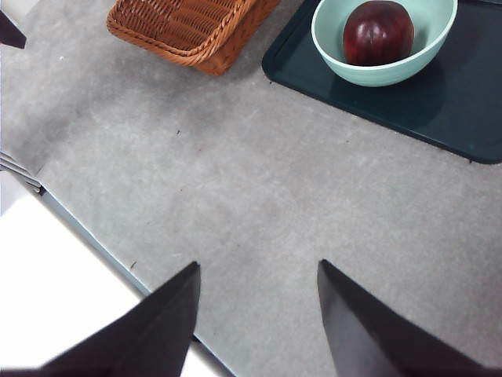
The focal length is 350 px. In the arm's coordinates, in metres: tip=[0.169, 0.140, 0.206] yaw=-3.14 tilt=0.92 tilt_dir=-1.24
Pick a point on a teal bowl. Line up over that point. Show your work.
Teal bowl: pixel (433, 16)
Going straight down, the gripper lands at: (346, 329)
Error right in the picture ≈ 0.110 m
Error up in the picture ≈ 0.254 m
Picture right, in the arm's axes = (cos(yaw), sin(yaw)) = (cos(-3.14), sin(-3.14)) = (-1.000, -0.002)
Picture up, in the arm's axes = (-sin(yaw), cos(yaw)) = (0.002, -1.000)
Move = error right × picture right + error up × picture up = 0.110 × (-1.000, -0.002) + 0.254 × (0.002, -1.000) = (-0.109, -0.254) m
Goal = tip + move = (0.169, 0.140) + (-0.109, -0.254) = (0.060, -0.114) m
Distance to move = √((-0.109)² + (-0.254)²) = 0.276 m
Lined up before moving (within 0.02 m)? 0.276 ≥ 0.02, so no
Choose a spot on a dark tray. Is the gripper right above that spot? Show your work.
Dark tray: pixel (447, 106)
Going straight down, the gripper lands at: (346, 329)
Error right in the picture ≈ 0.108 m
Error up in the picture ≈ 0.180 m
Picture right, in the arm's axes = (cos(yaw), sin(yaw)) = (cos(-3.14), sin(-3.14)) = (-1.000, -0.002)
Picture up, in the arm's axes = (-sin(yaw), cos(yaw)) = (0.002, -1.000)
Move = error right × picture right + error up × picture up = 0.108 × (-1.000, -0.002) + 0.180 × (0.002, -1.000) = (-0.108, -0.180) m
Goal = tip + move = (0.169, 0.140) + (-0.108, -0.180) = (0.061, -0.040) m
Distance to move = √((-0.108)² + (-0.180)²) = 0.210 m
Lined up (within 0.02 m)? 0.210 ≥ 0.02, so no
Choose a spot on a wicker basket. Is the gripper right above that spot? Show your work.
Wicker basket: pixel (212, 45)
Going straight down, the gripper lands at: (346, 329)
Error right in the picture ≈ -0.096 m
Error up in the picture ≈ 0.267 m
Picture right, in the arm's axes = (cos(yaw), sin(yaw)) = (cos(-3.14), sin(-3.14)) = (-1.000, -0.002)
Picture up, in the arm's axes = (-sin(yaw), cos(yaw)) = (0.002, -1.000)
Move = error right × picture right + error up × picture up = -0.096 × (-1.000, -0.002) + 0.267 × (0.002, -1.000) = (0.097, -0.267) m
Goal = tip + move = (0.169, 0.140) + (0.097, -0.267) = (0.266, -0.127) m
Distance to move = √(0.097² + (-0.267)²) = 0.284 m
Lined up (within 0.02 m)? 0.284 ≥ 0.02, so no
